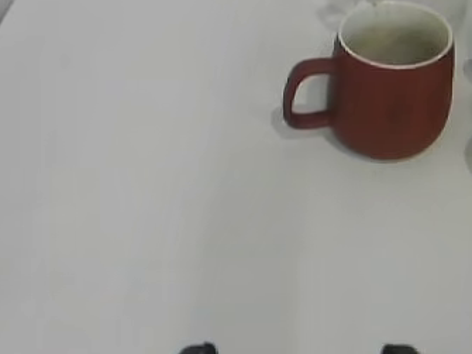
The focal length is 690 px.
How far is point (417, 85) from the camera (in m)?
0.449
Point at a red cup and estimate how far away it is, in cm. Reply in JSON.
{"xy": [388, 69], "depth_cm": 44.1}
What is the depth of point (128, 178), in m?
0.488
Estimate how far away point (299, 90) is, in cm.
55.5
